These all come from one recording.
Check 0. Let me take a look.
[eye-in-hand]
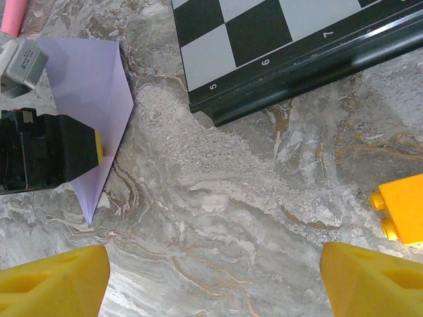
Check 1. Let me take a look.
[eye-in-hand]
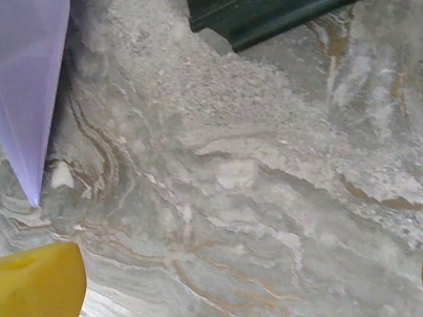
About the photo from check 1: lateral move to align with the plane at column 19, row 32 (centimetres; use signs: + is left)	16.5
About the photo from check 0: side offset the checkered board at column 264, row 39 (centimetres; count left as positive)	-3.4
